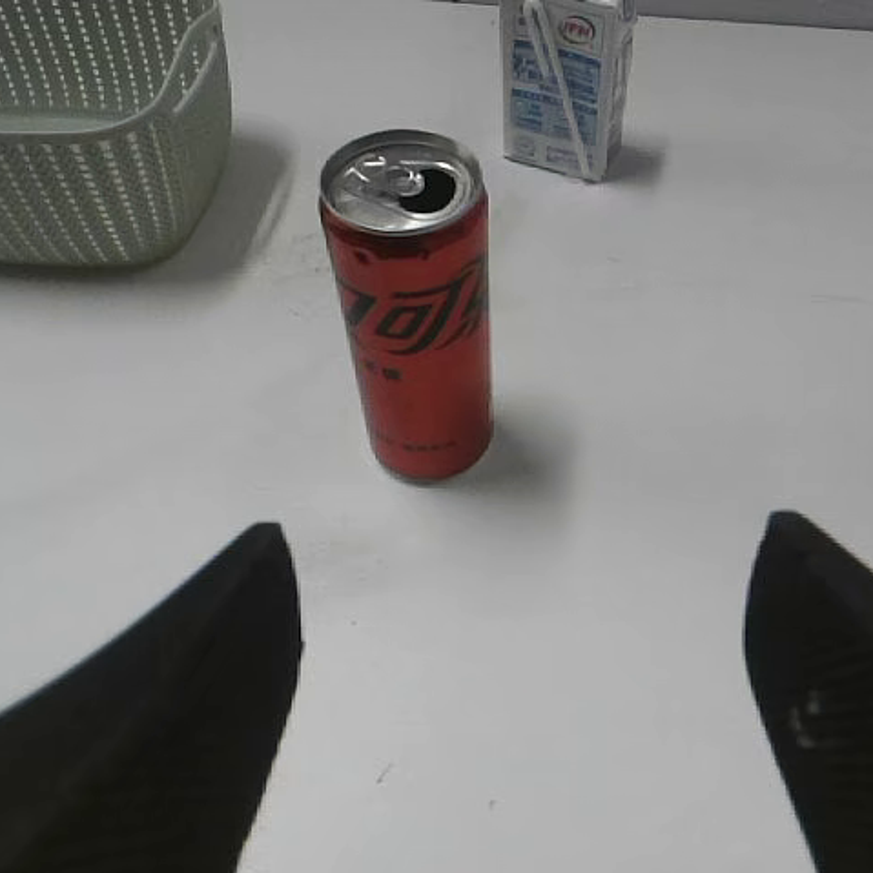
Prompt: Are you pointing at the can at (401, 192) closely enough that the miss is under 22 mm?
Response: no

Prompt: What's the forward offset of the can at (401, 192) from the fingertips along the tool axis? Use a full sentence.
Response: The can at (401, 192) lies ahead of the gripper tips, along the gripper axis, by 18.3 cm.

